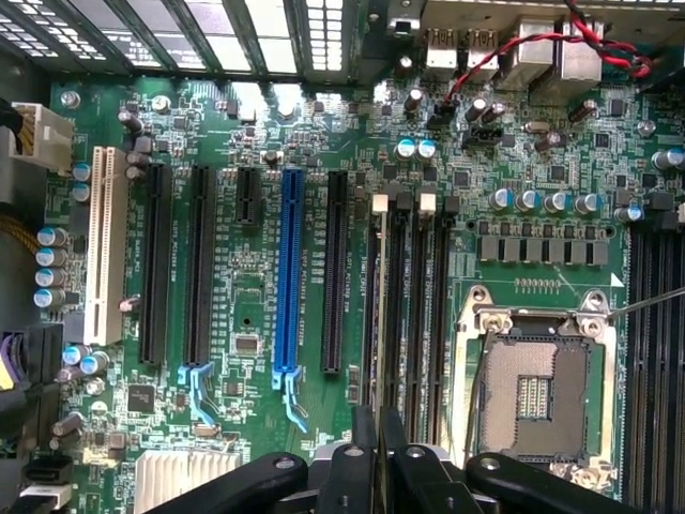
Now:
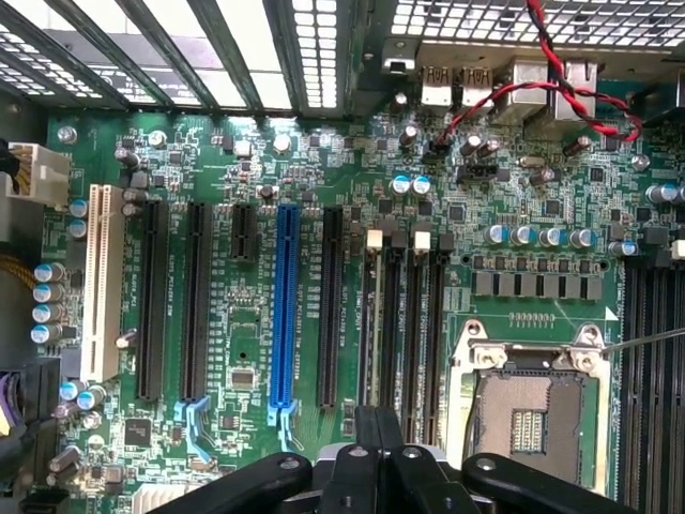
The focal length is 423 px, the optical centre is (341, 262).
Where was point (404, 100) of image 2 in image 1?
[408, 63]
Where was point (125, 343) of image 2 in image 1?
[129, 307]
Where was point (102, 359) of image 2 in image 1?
[105, 323]
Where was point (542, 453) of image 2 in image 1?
[547, 419]
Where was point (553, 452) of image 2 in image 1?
[559, 418]
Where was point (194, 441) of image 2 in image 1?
[198, 405]
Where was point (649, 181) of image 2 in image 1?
[655, 147]
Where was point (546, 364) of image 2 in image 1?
[552, 330]
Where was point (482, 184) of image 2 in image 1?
[487, 150]
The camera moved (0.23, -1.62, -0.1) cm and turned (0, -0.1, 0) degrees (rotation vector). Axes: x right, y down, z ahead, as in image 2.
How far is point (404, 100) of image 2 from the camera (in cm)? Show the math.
Same point in image 1: (408, 63)
Lens distortion: small
With the camera's turn undone = (408, 63) rotated by (0, 0.1, 0) degrees = (409, 63)
Disparity in y = 63 - 100 = -37 px
Pixels from centre = 63 - 262 = -199 px
Depth = (focal length * move down - pixels from centre * move ahead) / disparity = (423 * (-1.62) - (-199) * (-0.1)) / (-37) = (-685.26 - 19.9) / (-37) = -705.16 / (-37) = 19.1 cm
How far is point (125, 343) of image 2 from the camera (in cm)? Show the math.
Same point in image 1: (129, 307)
Lens distortion: small
With the camera's turn undone = (129, 307) rotated by (0, 0.1, 0) degrees = (130, 307)
Disparity in y = 307 - 343 = -36 px
Pixels from centre = 307 - 262 = 45 px
Depth = (focal length * move down - pixels from centre * move ahead) / disparity = (423 * (-1.62) - 45 * (-0.1)) / (-36) = (-685.26 - (-4.5)) / (-36) = -680.76 / (-36) = 18.9 cm
